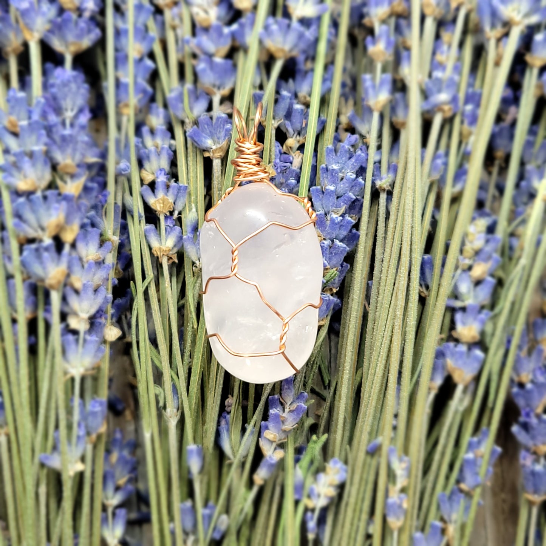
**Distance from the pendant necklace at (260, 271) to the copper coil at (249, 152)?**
roughly 1.9cm

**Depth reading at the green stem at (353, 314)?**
roughly 13.4cm

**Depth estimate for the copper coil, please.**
roughly 12.7cm

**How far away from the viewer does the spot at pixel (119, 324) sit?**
roughly 13.8cm

